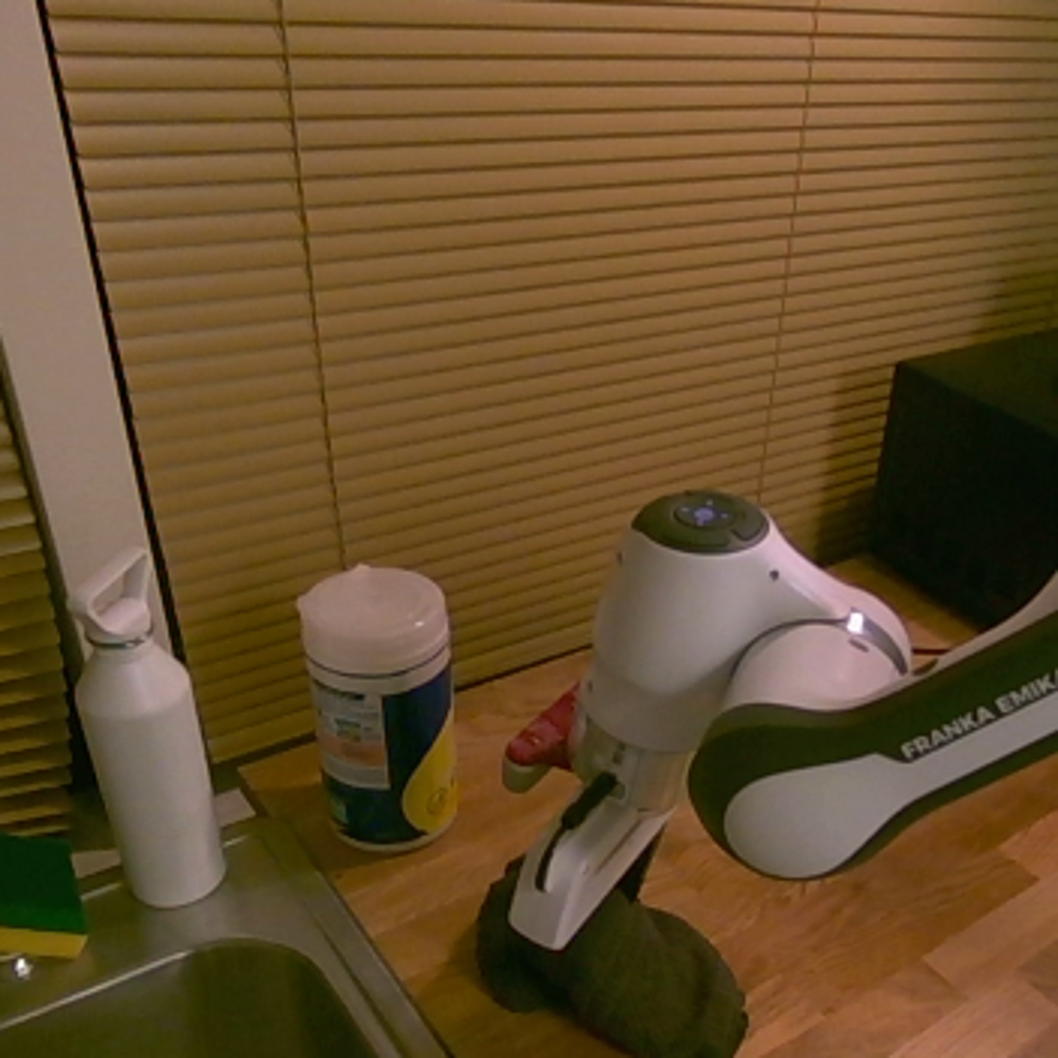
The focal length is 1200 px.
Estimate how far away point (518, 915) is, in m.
0.695
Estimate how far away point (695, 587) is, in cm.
60.7
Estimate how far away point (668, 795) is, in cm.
69.5
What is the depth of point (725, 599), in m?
0.613
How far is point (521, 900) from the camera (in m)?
0.689
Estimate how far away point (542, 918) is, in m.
0.687
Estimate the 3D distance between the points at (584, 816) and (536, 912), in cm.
6.9
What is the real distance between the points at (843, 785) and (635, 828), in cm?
21.6
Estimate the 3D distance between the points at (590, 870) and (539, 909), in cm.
4.0
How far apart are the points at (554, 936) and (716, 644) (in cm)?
20.0
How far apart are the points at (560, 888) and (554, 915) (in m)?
0.020
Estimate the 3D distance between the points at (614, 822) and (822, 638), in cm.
16.7
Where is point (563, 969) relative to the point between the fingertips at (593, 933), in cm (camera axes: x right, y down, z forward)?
-1.5, 1.3, -4.8
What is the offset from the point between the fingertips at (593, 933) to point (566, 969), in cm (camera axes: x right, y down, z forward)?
-1.3, 1.2, -5.1
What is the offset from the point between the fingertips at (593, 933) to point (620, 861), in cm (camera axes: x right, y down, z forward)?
2.7, -6.7, -10.4
